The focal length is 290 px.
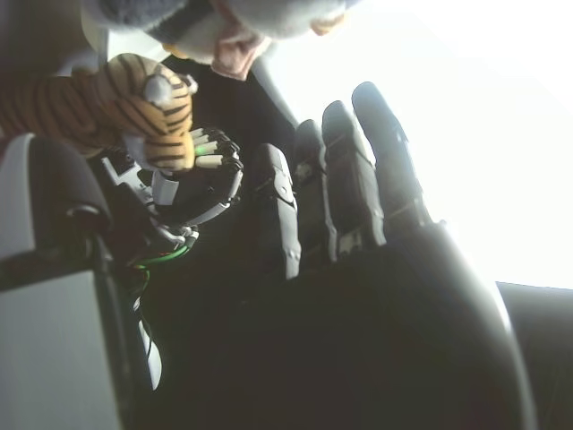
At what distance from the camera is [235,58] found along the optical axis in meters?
0.230

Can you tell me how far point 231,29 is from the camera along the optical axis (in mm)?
209

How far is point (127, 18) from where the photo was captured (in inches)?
5.89
